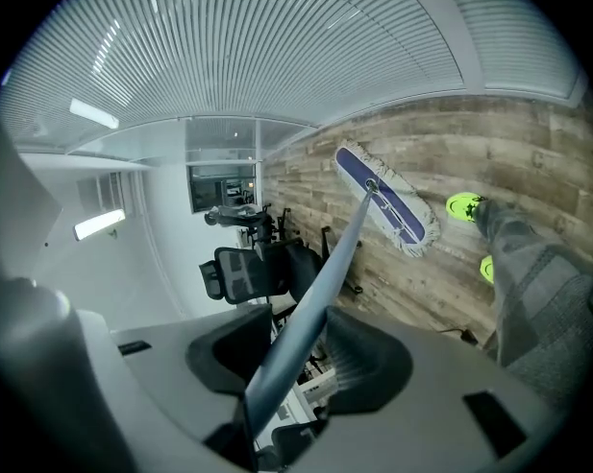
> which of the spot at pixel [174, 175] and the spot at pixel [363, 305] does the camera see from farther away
The spot at pixel [174, 175]
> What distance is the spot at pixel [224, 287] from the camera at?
About 1.24 m
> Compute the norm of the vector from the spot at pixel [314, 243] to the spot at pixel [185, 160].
About 3.40 m
